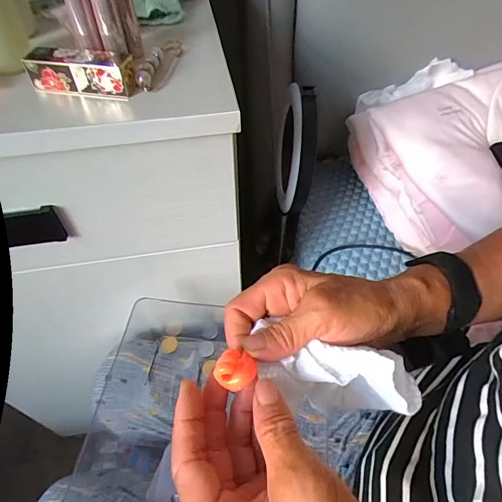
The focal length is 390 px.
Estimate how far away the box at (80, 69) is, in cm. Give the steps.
Edges: (24, 67), (137, 79)
Actual span ≈ 8.3 cm
Span in the image = √((137 − 24)² + (79 − 67)²) = 114 px
Depth = focal length × actual span ÷ span in the image = 390 × 8.3 ÷ 114 = 28.4 cm
